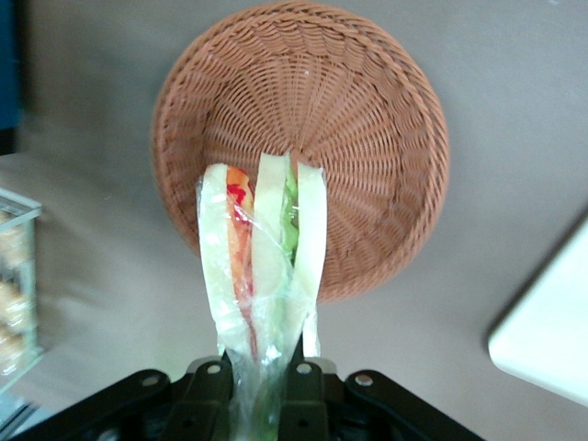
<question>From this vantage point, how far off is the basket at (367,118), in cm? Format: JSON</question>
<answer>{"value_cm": 34.5}</answer>
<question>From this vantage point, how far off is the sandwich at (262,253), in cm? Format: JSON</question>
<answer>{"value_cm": 13.4}</answer>
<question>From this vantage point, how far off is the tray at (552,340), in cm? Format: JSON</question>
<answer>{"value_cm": 41.5}</answer>
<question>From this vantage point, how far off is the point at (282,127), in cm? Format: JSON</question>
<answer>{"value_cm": 36.7}</answer>
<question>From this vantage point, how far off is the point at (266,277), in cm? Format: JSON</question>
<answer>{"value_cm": 13.1}</answer>
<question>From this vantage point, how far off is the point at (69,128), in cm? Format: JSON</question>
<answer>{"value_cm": 43.5}</answer>
